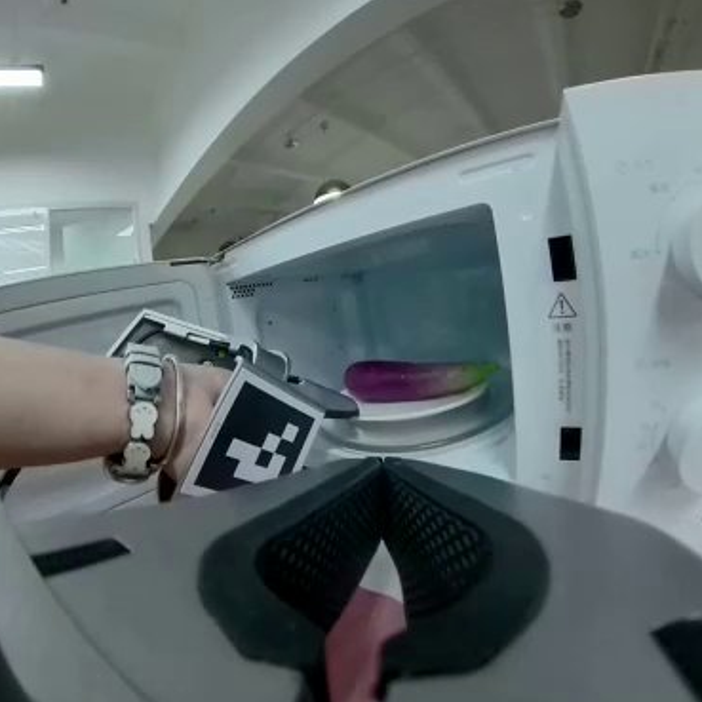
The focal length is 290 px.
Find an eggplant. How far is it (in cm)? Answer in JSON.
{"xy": [371, 379], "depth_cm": 31.2}
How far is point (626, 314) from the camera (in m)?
0.096
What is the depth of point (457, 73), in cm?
244.3
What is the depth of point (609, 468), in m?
0.108
